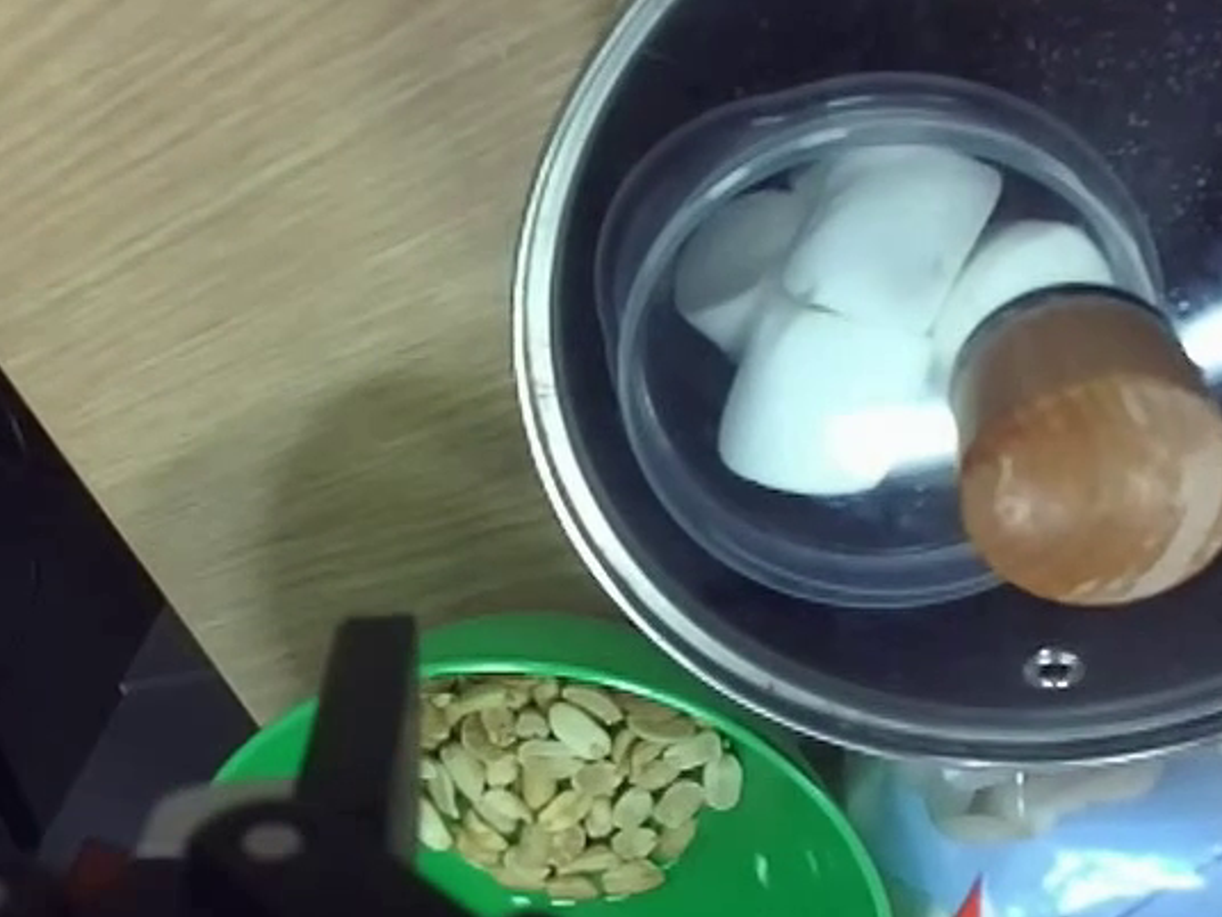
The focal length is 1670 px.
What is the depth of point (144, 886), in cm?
11.7
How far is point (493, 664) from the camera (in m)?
0.323
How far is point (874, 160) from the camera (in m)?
0.266
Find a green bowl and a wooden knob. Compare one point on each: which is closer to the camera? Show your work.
Green bowl: pixel (792, 899), depth: about 37.1 cm
Wooden knob: pixel (1100, 473), depth: about 20.3 cm
Depths: 20.3 < 37.1
Closer: wooden knob
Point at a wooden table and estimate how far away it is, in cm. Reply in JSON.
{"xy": [210, 60], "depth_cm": 33.7}
